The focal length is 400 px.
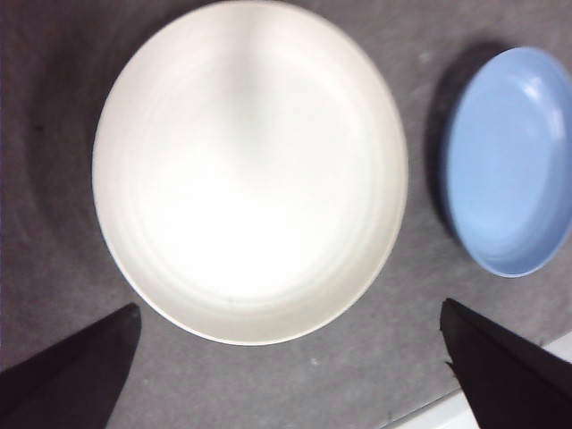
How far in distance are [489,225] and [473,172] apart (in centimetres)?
5.4

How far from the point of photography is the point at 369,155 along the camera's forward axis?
11.97 inches

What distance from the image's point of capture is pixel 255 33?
0.244m

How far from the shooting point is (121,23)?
0.718ft

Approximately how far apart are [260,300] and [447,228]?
18.2 cm

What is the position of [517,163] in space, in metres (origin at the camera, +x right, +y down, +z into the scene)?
(0.208, -0.048, 0.377)

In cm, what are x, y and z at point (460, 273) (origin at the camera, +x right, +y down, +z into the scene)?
(15.1, 5.2, 36.7)

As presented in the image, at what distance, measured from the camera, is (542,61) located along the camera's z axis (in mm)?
346

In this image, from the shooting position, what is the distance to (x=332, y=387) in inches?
12.18

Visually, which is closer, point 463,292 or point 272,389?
point 272,389

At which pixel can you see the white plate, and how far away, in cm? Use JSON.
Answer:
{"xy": [251, 170], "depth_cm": 26.0}

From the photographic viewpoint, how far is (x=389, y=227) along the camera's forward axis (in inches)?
12.13

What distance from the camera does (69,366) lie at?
0.293ft

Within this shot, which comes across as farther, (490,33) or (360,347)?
(490,33)

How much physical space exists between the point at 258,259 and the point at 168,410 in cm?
10.7

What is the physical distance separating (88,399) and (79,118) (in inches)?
6.39

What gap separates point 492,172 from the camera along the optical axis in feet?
1.187

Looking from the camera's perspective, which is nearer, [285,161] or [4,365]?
[4,365]
